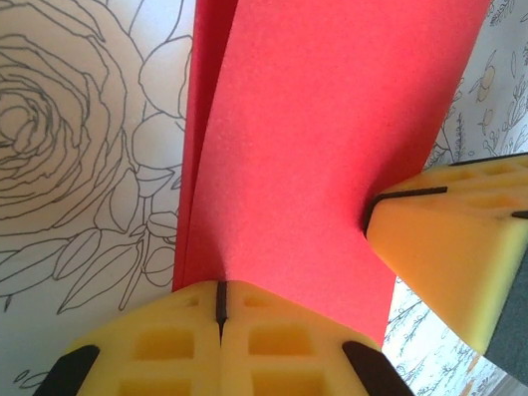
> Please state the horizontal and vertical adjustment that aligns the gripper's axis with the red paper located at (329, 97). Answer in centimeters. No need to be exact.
Right by 3 centimeters / up by 4 centimeters.
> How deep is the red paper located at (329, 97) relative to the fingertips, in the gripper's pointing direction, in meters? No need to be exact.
0.02 meters.
